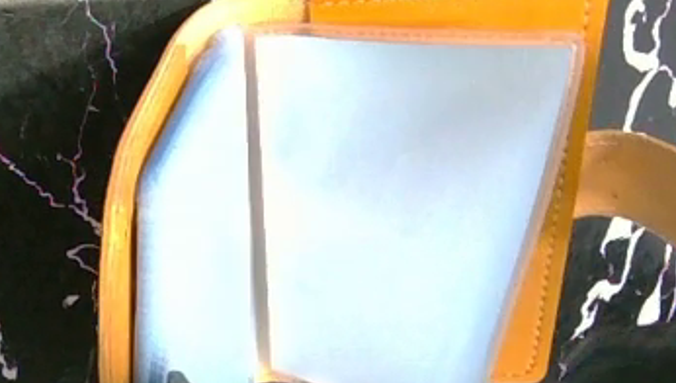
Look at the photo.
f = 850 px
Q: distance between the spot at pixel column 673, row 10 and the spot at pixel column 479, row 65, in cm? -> 12.7 cm
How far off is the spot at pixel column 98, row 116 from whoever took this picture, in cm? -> 16.5 cm
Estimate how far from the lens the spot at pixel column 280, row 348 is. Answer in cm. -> 21.1 cm
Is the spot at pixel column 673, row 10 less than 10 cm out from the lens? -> nope
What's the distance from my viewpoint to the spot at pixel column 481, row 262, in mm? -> 192 mm
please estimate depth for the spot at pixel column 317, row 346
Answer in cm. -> 20.8 cm
